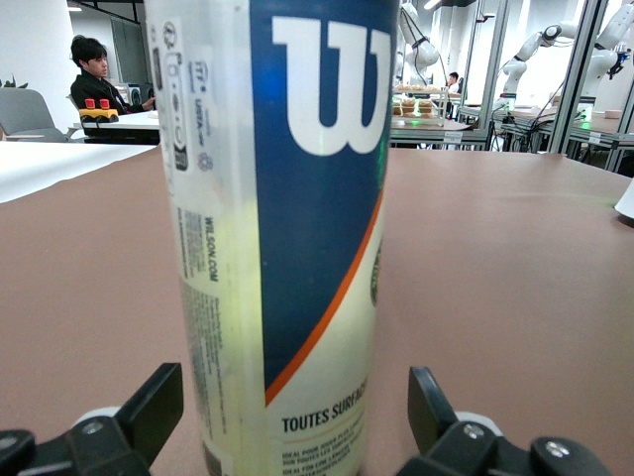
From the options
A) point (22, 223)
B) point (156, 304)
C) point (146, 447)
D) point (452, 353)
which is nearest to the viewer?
point (146, 447)

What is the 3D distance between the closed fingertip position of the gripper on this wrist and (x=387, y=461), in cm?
7.6

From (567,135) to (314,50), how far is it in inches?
53.08

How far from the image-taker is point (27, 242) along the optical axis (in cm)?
44.7

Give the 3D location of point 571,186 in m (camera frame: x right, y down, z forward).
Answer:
(0.510, -0.112, 0.774)

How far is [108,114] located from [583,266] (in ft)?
6.294

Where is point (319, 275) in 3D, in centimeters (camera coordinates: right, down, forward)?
(0.0, 1.0, 11.3)

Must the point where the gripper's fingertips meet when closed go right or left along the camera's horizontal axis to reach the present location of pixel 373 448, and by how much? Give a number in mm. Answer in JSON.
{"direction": "right", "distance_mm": 39}

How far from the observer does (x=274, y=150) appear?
0.320 feet

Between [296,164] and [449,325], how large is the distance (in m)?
0.258

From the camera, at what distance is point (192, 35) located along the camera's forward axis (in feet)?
0.295

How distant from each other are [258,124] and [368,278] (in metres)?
0.061

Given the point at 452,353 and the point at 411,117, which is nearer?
the point at 452,353

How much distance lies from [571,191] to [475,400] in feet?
2.178

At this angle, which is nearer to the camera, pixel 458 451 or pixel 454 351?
pixel 458 451

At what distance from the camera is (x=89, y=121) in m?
1.729

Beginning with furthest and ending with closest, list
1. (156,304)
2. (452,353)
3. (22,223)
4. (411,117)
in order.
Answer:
(411,117) > (22,223) > (156,304) > (452,353)

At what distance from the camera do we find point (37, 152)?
100.1cm

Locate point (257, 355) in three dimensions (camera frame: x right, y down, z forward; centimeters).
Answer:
(-2.0, 3.5, 11.9)

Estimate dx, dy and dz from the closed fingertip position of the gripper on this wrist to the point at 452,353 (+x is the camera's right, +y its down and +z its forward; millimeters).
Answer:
(107, 19, 117)

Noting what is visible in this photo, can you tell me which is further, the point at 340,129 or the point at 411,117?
the point at 411,117

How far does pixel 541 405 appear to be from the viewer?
9.28 inches

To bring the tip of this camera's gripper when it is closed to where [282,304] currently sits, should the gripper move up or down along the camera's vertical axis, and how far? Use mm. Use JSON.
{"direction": "up", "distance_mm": 44}

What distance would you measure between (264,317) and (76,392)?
0.193 m

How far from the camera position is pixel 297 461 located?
137 mm

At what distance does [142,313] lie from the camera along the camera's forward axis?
0.317m

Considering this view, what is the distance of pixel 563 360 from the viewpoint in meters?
0.276
